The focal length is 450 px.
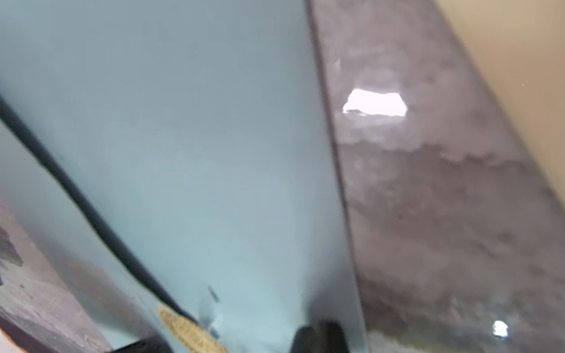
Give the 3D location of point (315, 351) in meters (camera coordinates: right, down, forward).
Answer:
(0.007, 0.029, 0.091)

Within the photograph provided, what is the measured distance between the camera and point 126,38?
0.234 feet

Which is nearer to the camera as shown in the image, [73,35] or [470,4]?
[470,4]

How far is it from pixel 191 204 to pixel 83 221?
0.050 m

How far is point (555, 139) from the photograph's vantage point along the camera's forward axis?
46mm

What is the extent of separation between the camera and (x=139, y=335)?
0.564 ft

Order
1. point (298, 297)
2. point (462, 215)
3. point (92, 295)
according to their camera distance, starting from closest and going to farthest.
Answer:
1. point (462, 215)
2. point (298, 297)
3. point (92, 295)

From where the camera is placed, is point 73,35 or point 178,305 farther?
point 178,305

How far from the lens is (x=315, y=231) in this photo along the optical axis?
0.081 metres

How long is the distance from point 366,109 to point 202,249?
0.197 ft

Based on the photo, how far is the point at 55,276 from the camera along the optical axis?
0.596 feet

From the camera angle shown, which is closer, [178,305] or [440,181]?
[440,181]

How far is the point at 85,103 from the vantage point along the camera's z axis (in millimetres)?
90

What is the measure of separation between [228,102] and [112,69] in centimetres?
2.4

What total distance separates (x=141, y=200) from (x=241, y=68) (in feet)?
0.172

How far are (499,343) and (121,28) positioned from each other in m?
0.077

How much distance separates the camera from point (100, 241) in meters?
0.133

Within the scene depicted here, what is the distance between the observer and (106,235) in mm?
130

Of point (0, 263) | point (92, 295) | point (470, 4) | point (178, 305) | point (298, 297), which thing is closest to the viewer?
point (470, 4)

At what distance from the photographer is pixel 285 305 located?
0.103 meters

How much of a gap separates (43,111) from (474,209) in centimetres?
8.9

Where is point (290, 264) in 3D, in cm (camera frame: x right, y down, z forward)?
(0.2, 1.5, 9.1)

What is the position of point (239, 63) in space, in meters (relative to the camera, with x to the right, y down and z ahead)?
(-0.006, -0.015, 0.063)
